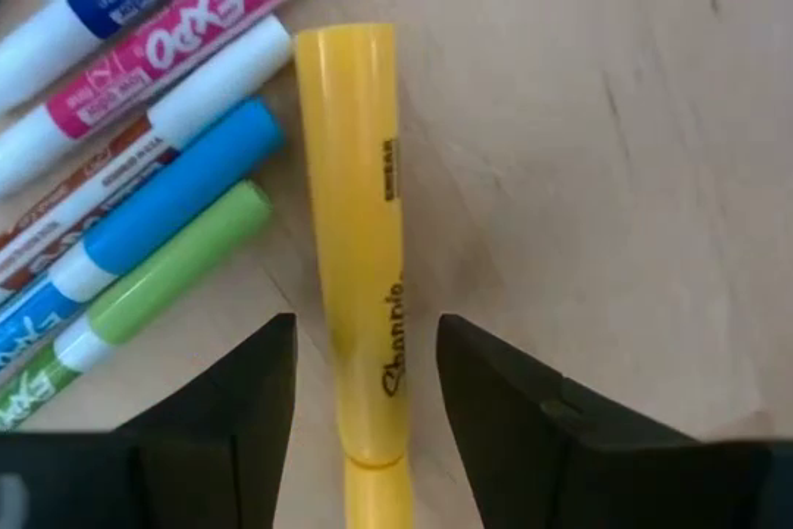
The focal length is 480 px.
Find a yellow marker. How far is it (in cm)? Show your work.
Position in the image: (357, 252)
Opposite edges: (320, 279), (402, 275)
Apparent size = √((402 - 320)² + (279 - 275)²) = 82 px
Real size ≈ 1.7 cm
Depth = focal length · real size / apparent size = 480 · 1.7 / 82 = 10.0 cm
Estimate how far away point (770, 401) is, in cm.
14.0
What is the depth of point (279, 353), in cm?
8.4
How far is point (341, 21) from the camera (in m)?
0.10
